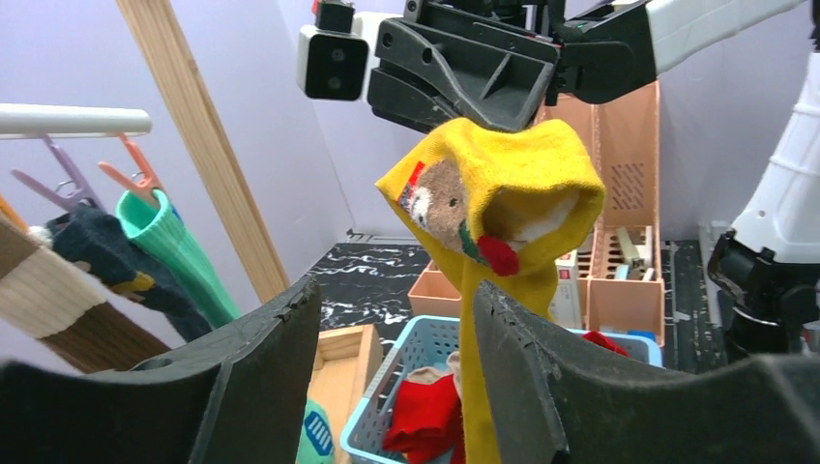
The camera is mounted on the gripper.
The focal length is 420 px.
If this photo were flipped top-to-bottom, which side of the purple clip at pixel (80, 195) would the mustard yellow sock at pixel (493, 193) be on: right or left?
Right
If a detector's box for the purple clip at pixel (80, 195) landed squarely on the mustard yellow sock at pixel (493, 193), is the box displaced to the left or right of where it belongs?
Right
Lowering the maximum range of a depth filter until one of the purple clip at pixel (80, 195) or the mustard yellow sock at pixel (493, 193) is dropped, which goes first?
The purple clip
